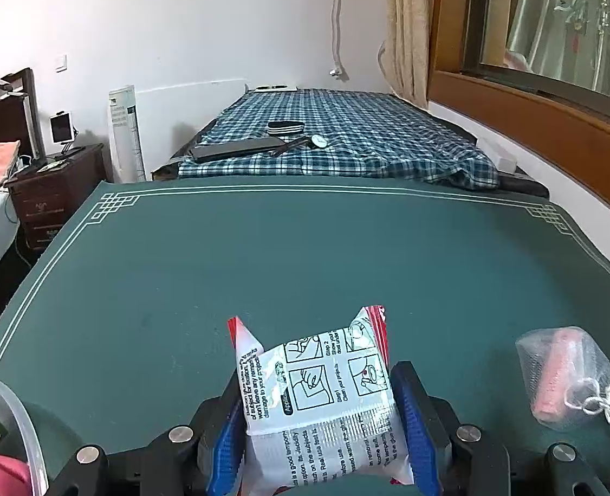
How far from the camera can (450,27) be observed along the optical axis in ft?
2.903

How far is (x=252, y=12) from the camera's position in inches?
50.19

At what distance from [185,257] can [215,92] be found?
1418 mm

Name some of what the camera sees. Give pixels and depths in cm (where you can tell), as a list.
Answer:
- green table mat (325,254): 32.6 cm
- clear plastic tub (8,416)

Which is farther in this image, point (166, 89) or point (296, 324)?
point (166, 89)

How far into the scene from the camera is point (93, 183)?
1520 millimetres

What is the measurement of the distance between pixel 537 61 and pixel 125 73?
7.302 ft

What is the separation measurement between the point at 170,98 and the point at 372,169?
1.408 metres

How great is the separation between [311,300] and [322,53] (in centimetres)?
147.9

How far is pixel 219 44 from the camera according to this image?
135.3 cm

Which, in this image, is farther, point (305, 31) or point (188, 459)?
point (305, 31)

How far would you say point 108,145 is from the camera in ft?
5.163

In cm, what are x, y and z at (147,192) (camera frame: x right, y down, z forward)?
(-23.0, -8.5, 44.6)

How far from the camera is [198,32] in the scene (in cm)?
131.2

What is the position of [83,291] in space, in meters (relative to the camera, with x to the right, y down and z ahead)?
(-0.224, 0.037, 0.280)

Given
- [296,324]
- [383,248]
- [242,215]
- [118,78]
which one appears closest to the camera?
[296,324]

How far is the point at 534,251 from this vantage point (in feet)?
1.122

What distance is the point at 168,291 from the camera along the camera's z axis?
282 millimetres
